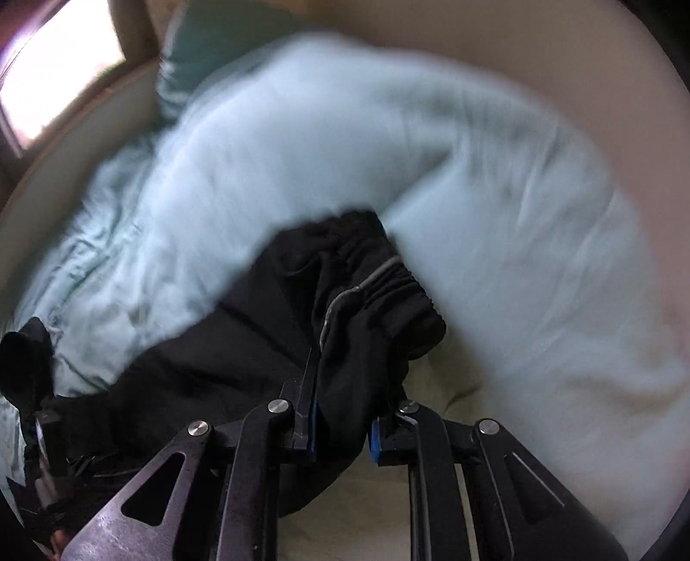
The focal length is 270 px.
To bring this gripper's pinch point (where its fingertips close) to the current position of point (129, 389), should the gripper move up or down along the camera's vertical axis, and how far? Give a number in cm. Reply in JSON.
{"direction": "down", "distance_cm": 3.0}

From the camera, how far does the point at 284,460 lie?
6.3 cm

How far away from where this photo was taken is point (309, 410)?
0.244ft

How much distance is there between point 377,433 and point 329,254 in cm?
6.6

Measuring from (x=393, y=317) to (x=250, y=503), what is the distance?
76 mm

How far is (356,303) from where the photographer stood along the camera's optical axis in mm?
98

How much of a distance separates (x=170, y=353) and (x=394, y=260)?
4.88 inches

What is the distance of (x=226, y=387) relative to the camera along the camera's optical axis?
0.375ft

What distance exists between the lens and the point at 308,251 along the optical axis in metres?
0.10

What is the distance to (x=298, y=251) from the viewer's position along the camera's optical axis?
0.10 m

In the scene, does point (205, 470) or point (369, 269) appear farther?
point (369, 269)

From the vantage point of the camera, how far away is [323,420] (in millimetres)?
77

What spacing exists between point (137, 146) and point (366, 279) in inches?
23.68

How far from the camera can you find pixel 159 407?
4.71 inches

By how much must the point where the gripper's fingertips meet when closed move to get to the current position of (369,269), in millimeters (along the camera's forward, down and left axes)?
(-29, -43, -9)

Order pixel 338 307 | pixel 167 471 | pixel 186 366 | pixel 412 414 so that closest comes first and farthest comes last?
pixel 167 471, pixel 412 414, pixel 338 307, pixel 186 366

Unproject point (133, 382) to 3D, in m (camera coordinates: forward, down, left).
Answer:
(0.124, 0.061, 0.134)

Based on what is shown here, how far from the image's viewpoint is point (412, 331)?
96 millimetres

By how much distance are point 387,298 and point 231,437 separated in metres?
0.07

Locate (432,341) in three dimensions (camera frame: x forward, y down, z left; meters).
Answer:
(0.098, 0.021, -0.035)

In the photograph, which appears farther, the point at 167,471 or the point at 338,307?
the point at 338,307

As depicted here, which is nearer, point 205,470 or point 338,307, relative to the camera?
point 205,470

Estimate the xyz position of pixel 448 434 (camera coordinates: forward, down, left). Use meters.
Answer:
(0.063, 0.042, -0.031)

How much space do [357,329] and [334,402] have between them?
0.03 m

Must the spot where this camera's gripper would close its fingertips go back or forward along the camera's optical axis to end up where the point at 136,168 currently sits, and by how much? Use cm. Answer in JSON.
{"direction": "forward", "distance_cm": 24.5}

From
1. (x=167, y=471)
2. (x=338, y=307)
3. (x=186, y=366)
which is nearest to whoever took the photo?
(x=167, y=471)

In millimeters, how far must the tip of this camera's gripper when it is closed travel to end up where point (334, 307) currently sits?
44
